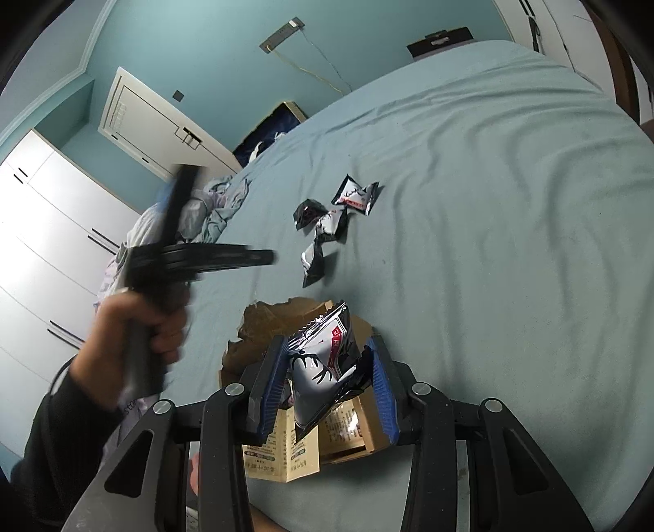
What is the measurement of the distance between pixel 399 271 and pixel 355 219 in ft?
0.413

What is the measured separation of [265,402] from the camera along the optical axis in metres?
0.075

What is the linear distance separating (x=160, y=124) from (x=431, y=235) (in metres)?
2.556

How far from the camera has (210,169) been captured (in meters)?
2.127

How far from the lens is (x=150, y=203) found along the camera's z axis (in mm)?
2150

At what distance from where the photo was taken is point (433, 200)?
0.946ft

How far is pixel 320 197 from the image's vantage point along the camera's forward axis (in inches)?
18.02

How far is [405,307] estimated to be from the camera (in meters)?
0.252

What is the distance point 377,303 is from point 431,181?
0.182 m

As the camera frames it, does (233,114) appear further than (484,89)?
Yes

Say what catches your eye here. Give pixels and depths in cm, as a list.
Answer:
- torn cardboard box (266, 323): 24.1 cm

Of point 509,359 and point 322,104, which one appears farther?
point 322,104

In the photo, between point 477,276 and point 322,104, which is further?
point 322,104

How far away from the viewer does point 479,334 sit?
0.623 feet

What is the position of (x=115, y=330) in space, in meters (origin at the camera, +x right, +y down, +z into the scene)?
(-0.172, 0.042, 0.149)

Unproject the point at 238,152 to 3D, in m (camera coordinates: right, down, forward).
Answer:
(-0.746, -1.059, 1.835)

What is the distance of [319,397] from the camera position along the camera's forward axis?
0.109 metres

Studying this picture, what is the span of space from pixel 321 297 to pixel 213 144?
221.2cm
